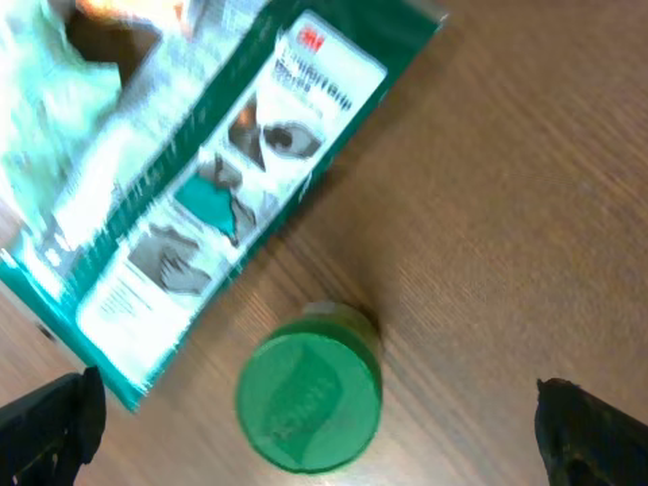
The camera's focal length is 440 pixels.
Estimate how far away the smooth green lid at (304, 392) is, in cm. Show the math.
Actual span ≈ 6.0 cm
Opposite edges: (247, 364), (376, 429)
Span in pixels = √((376 − 247)² + (429 − 364)²) = 144 px
Depth = focal length × actual span ÷ span in pixels = 440 × 6.0 ÷ 144 = 18.3 cm
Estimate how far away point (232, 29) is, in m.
0.256
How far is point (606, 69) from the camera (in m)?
0.244
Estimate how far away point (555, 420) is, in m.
0.088
